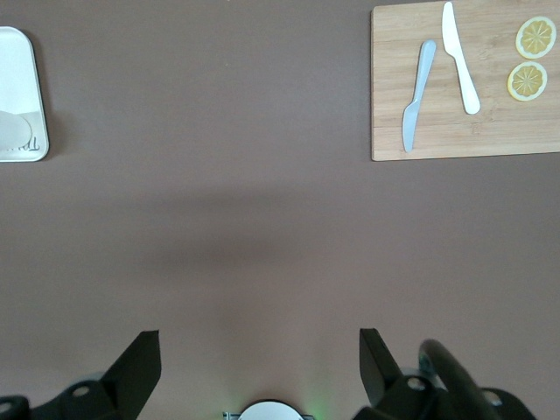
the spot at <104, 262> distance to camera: 65.6 cm
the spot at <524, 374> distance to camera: 66.1 cm
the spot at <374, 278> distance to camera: 63.3 cm
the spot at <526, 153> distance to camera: 56.4 cm
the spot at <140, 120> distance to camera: 59.1 cm
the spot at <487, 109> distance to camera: 55.2 cm
